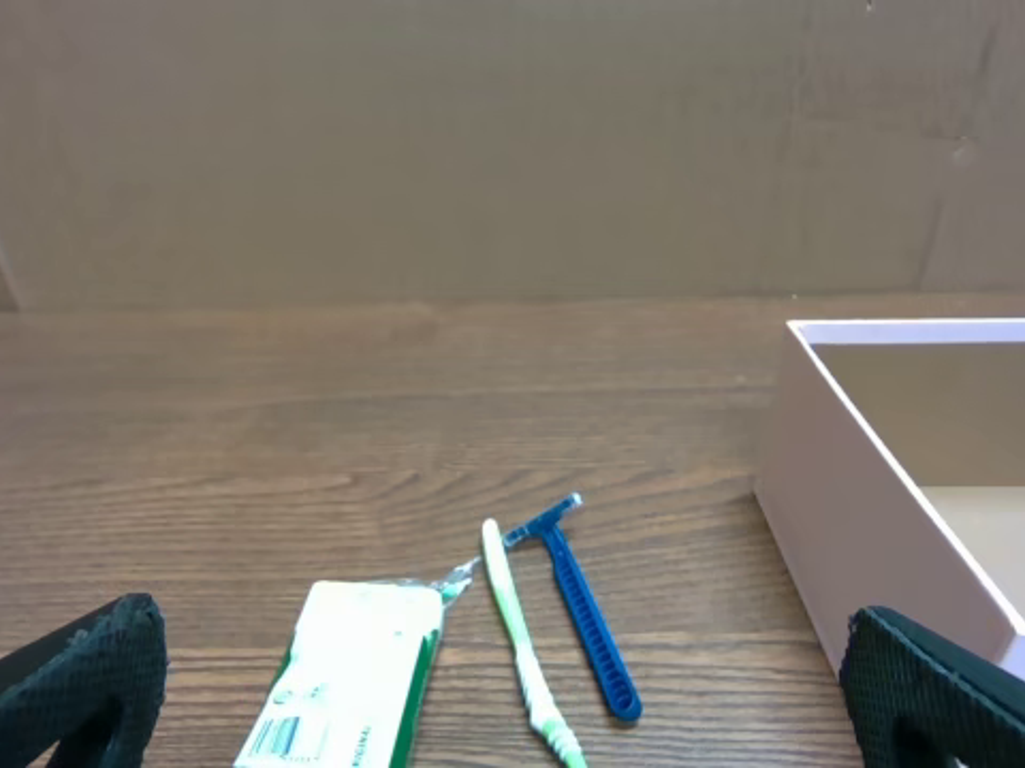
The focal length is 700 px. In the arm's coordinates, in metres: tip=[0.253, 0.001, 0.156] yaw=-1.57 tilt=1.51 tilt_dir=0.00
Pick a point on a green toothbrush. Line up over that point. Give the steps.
Green toothbrush: at (547, 722)
Where the gripper would land: below the image
Gap right in the image ≈ 0.015 m
Gap up in the image ≈ 0.094 m
Image right, in the arm's axes = (cos(yaw), sin(yaw)) = (cos(-1.57), sin(-1.57)) = (0.001, -1.000)
Image up, in the arm's axes = (-sin(yaw), cos(yaw)) = (1.000, 0.001)
Move = gap right × image right + gap up × image up = 0.015 × (0.001, -1.000) + 0.094 × (1.000, 0.001) = (0.094, -0.015) m
New position = tip + move = (0.253, 0.001) + (0.094, -0.015) = (0.347, -0.014) m
Distance to move = √(0.094² + (-0.015)²) = 0.095 m
Lined up already (within 0.02 m)? 0.095 ≥ 0.02, so no
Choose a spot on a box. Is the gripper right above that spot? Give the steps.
Box: at (974, 481)
Where the gripper would land: below the image
Gap right in the image ≈ 0.256 m
Gap up in the image ≈ 0.238 m
Image right, in the arm's axes = (cos(yaw), sin(yaw)) = (cos(-1.57), sin(-1.57)) = (0.001, -1.000)
Image up, in the arm's axes = (-sin(yaw), cos(yaw)) = (1.000, 0.001)
Move = gap right × image right + gap up × image up = 0.256 × (0.001, -1.000) + 0.238 × (1.000, 0.001) = (0.238, -0.256) m
New position = tip + move = (0.253, 0.001) + (0.238, -0.256) = (0.491, -0.255) m
Distance to move = √(0.238² + (-0.256)²) = 0.350 m
Lined up (within 0.02 m)? 0.350 ≥ 0.02, so no
